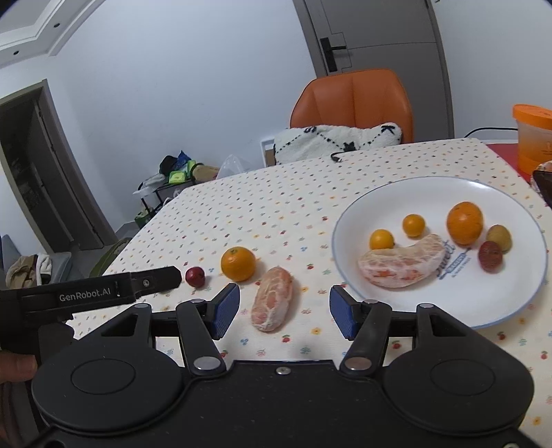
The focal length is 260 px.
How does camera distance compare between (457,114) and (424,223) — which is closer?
(424,223)

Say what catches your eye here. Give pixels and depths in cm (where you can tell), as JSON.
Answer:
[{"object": "table", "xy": [276, 200], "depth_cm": 42.1}, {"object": "plate", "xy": [515, 307]}]

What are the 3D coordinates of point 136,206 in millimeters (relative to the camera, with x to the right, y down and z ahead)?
(-1516, -224, 2344)

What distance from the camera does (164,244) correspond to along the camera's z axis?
406 mm

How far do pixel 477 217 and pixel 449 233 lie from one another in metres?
0.035

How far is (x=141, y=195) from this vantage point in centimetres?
192.9

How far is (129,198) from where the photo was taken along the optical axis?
7.574ft

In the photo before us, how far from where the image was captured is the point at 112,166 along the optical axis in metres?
2.112

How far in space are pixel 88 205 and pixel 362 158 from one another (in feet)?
9.291

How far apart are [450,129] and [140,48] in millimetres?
2400

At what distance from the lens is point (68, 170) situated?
196.0 cm

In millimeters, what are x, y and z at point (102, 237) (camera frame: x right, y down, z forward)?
(-2069, 106, 2427)

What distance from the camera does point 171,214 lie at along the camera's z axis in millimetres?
509

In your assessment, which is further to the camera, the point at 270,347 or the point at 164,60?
the point at 164,60

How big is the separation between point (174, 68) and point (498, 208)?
204.8 cm

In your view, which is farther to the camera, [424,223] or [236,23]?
[236,23]

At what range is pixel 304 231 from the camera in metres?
0.322

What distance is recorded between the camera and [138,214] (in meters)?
2.206
